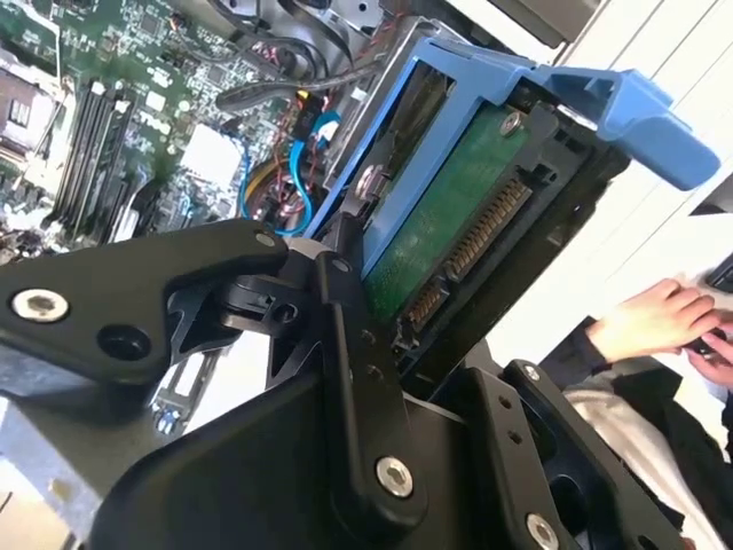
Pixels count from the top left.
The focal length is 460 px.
Need to know the nearer one: point (491, 377) or point (118, 162).
Answer: point (491, 377)
How far is point (684, 265) from me, looking through this camera?
Answer: 61 cm
Point (241, 67) vs point (403, 342), which is nearer the lens?
Answer: point (403, 342)
Point (277, 279) closer than point (523, 53)? (Y/N)
Answer: Y
